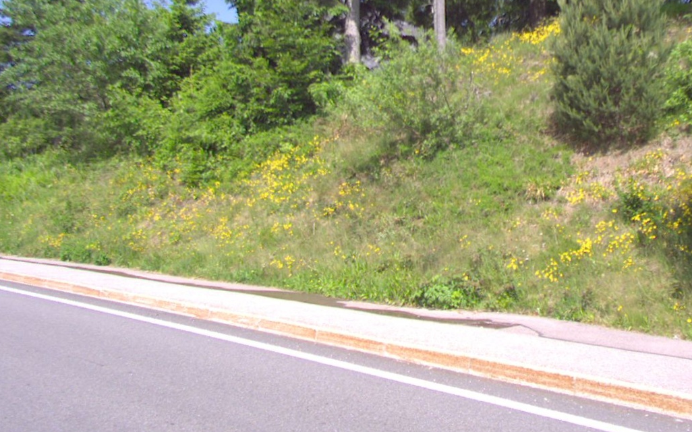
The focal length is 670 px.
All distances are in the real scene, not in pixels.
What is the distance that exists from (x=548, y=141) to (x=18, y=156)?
2168 cm

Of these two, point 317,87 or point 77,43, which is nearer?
point 317,87

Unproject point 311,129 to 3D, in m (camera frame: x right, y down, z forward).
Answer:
(-0.82, -2.07, 16.72)

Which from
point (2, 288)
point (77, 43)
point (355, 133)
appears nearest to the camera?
point (2, 288)

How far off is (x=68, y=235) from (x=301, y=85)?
727cm

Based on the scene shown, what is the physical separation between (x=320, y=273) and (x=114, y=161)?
1268cm

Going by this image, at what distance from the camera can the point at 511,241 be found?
10205mm

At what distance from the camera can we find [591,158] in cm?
1147

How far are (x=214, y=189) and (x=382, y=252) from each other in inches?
284

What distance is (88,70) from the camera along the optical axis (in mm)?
22751

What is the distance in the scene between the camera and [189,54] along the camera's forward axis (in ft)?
76.4

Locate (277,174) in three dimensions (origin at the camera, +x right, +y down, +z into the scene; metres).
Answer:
(-1.56, -0.97, 16.05)

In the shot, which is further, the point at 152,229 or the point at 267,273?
the point at 152,229

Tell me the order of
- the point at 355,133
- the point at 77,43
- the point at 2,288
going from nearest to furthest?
1. the point at 2,288
2. the point at 355,133
3. the point at 77,43

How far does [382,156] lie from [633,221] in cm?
584

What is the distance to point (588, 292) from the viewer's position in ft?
26.6

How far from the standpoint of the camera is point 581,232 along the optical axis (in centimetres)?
978

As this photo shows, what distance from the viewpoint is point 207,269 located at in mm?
13525

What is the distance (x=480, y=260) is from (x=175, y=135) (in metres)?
12.4

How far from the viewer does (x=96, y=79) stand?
21.8 m

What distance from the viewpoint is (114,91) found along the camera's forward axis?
69.2 feet

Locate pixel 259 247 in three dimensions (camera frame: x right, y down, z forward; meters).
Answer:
(-1.63, 0.58, 13.36)

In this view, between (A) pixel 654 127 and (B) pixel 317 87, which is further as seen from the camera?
(B) pixel 317 87
